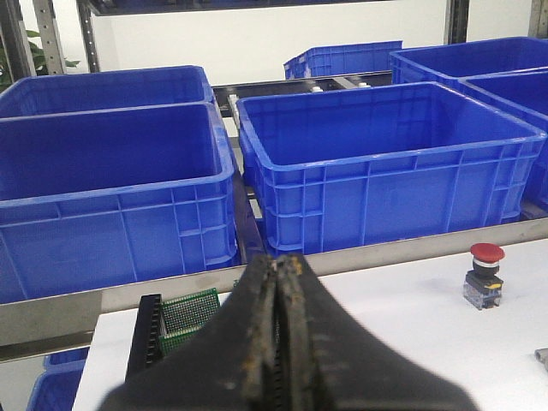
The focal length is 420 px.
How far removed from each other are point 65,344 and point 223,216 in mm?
288

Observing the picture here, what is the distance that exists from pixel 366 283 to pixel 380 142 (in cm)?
38.9

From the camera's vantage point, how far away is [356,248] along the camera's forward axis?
0.621 metres

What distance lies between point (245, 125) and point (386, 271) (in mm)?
314

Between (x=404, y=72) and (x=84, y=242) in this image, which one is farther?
(x=404, y=72)

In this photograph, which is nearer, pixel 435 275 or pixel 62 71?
pixel 435 275

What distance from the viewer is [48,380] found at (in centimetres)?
89.0

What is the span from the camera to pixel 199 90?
3.393 feet

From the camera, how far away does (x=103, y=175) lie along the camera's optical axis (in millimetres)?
796

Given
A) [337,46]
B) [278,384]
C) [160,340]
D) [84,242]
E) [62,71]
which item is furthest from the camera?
[337,46]

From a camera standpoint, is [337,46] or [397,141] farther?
[337,46]

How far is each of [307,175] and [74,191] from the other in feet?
1.589

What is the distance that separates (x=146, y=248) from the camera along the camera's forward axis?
0.554 metres

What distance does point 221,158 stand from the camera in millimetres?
574

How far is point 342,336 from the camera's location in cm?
7.5

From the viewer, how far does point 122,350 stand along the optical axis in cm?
49.8

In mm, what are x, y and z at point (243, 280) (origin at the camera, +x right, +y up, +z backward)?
(-8, -24, -106)

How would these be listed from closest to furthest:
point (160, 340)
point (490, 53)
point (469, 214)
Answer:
point (160, 340)
point (469, 214)
point (490, 53)

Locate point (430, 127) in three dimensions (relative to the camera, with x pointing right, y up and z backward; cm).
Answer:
(32.7, 12.5, -88.6)

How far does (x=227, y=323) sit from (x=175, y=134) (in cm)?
74.3

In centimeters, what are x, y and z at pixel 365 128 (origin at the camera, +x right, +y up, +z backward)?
(18.8, 12.0, -87.5)

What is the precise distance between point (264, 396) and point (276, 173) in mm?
478

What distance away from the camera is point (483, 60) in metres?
1.194
